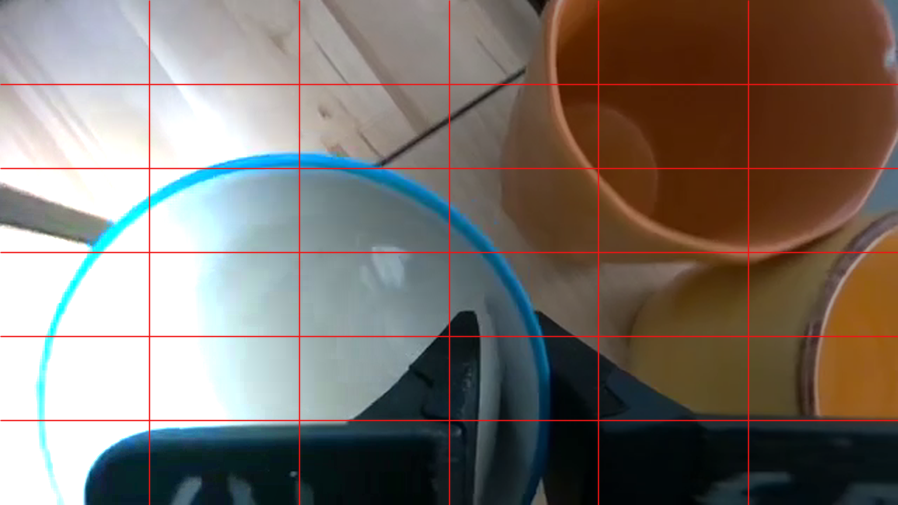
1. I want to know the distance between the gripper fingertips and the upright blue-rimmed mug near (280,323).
2.1 inches
